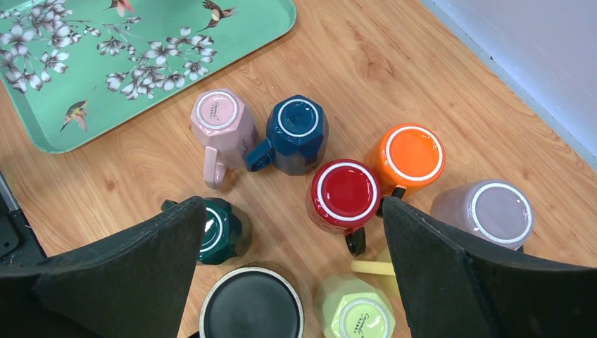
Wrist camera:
Please estimate how far the pink mug at pixel (222,124) lies ahead of the gripper tips along its pointing axis. 17.4 cm
Does the pink mug at pixel (222,124) lie left or right of the jaws? Left
Is the red mug at pixel (343,193) left or right of the gripper, and by how much? Right by 6.1 cm
Would a 17 cm advance of the TCP along its approach vector fall short of the red mug at pixel (343,193)? Reply YES or NO. NO
